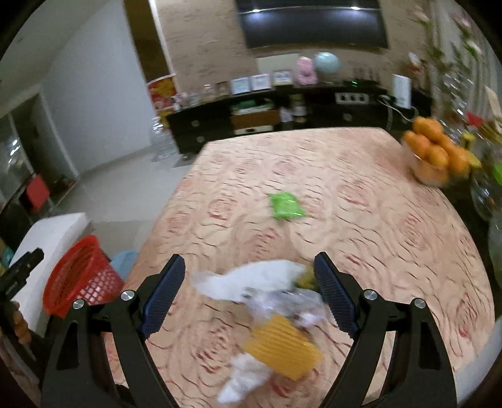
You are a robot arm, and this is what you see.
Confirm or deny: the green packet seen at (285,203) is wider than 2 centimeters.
Yes.
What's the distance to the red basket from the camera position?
Depth: 23.2 centimeters.
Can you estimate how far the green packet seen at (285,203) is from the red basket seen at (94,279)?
About 35.8 centimeters, straight-line.
